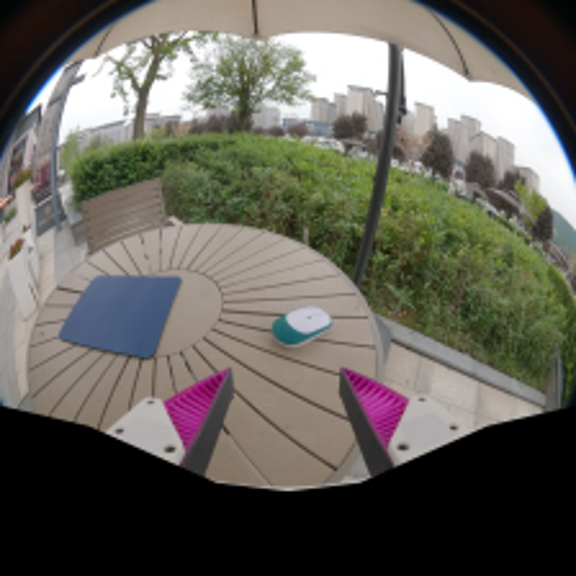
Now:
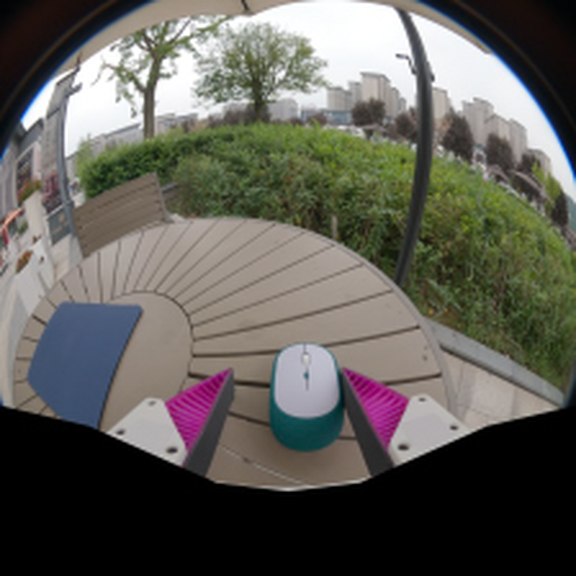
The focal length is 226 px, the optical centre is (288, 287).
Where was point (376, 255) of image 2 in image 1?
[342, 263]
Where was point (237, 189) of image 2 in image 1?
[219, 197]
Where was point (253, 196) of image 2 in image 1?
[234, 205]
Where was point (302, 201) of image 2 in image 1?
[278, 213]
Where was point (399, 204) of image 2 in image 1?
[364, 219]
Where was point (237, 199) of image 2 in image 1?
[219, 206]
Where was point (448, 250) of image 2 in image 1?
[407, 260]
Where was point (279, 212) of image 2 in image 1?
[257, 221]
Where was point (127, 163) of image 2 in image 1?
[117, 162]
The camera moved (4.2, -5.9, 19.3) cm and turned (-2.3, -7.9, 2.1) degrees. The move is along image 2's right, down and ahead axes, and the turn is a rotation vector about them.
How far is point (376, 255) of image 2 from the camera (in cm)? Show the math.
Same point in image 1: (342, 263)
Lens distortion: too large to triangulate
Depth by eye ~ 138.4 cm
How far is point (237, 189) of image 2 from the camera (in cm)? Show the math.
Same point in image 1: (219, 197)
Lens distortion: too large to triangulate
Depth by eye ~ 208.9 cm
